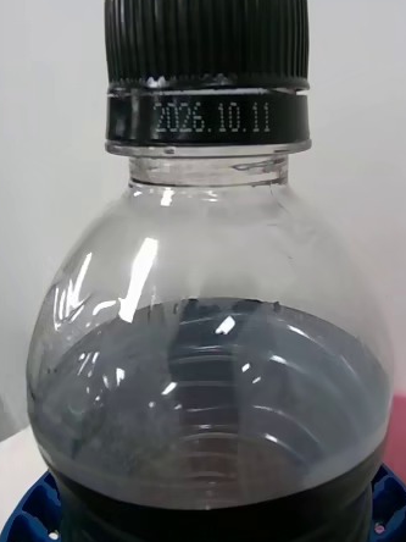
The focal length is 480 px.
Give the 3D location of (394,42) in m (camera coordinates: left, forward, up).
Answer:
(-0.120, 0.303, 0.143)

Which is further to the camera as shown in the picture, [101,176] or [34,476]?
[34,476]

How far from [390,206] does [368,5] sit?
129 mm

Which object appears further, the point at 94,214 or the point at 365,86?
the point at 94,214

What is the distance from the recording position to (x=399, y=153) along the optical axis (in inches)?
12.61

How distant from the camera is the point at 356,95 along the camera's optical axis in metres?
0.33

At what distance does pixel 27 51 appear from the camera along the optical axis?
64.4 cm

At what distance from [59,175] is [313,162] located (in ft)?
1.40

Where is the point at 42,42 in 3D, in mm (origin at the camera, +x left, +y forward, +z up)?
(199, 611, 283)

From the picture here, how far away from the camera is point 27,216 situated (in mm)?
808

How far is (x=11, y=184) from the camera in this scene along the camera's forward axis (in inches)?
32.09

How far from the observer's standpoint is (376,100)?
1.055ft

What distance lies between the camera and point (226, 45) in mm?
69

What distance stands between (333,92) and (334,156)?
0.04m

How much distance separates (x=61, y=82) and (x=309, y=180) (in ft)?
1.25

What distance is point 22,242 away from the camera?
85.9 cm

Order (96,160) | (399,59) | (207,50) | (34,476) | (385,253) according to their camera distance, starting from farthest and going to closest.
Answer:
(34,476) → (96,160) → (385,253) → (399,59) → (207,50)

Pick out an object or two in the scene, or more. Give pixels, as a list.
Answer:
- bottle (210, 393)
